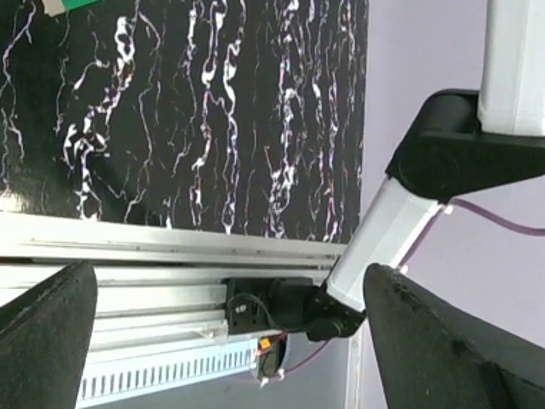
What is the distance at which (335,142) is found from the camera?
0.921 metres

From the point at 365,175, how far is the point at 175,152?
0.502 metres

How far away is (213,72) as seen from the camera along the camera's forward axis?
65.9 cm

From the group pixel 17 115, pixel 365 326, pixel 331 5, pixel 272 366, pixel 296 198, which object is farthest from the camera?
pixel 365 326

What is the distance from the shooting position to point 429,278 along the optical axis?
3.143 ft

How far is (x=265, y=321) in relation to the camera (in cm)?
72.4

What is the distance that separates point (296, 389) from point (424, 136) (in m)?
0.491

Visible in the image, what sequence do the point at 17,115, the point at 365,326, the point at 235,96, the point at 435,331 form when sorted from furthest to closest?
1. the point at 365,326
2. the point at 235,96
3. the point at 17,115
4. the point at 435,331

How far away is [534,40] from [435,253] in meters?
0.595

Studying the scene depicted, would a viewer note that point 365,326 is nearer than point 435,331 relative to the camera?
No

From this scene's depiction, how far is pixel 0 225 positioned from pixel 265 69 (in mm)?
425

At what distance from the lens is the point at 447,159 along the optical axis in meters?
0.471

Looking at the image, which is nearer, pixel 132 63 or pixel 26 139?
pixel 26 139

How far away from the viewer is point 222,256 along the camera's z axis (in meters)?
0.676

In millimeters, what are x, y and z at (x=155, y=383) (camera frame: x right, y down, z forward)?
(-123, 189, 580)

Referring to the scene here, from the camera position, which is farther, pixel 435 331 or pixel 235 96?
pixel 235 96

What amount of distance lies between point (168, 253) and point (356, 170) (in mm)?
484

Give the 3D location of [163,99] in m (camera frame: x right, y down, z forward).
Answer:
(-0.116, -0.112, 0.589)

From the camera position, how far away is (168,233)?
598mm

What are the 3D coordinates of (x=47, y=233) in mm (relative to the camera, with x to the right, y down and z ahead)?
(-195, 25, 473)

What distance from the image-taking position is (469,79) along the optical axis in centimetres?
95.1

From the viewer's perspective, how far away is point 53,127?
1.560 feet

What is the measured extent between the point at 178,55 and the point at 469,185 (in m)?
0.334
